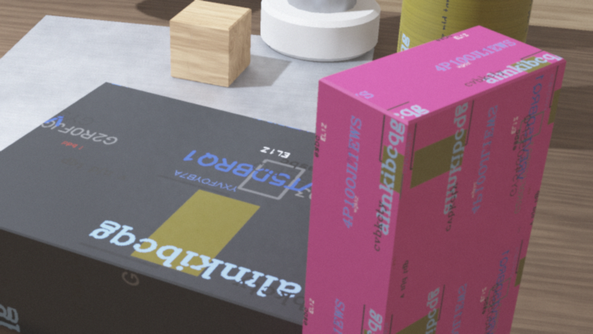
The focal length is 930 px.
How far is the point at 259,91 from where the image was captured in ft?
2.324

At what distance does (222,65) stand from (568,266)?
0.304 meters

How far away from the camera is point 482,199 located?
31.6cm

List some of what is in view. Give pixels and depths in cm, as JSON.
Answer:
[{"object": "cube", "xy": [210, 42], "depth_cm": 69.6}]

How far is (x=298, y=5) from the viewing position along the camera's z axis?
76.4 cm

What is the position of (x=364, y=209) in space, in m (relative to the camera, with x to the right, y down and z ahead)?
(0.022, 0.014, 0.295)

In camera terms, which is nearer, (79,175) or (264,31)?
(79,175)

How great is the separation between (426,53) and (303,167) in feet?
0.599

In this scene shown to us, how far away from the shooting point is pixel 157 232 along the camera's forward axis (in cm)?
43.0

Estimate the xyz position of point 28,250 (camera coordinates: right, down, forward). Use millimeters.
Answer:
(-123, 38, 427)

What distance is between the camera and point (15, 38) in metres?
0.776

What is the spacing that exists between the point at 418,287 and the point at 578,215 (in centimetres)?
29.8

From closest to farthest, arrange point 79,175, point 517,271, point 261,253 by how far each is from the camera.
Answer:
point 517,271
point 261,253
point 79,175

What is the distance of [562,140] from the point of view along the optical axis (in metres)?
0.664

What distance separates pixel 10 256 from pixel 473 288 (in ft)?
0.722

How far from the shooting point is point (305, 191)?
1.532 feet

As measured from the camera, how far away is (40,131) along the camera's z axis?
1.668 ft

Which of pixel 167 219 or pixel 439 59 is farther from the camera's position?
pixel 167 219
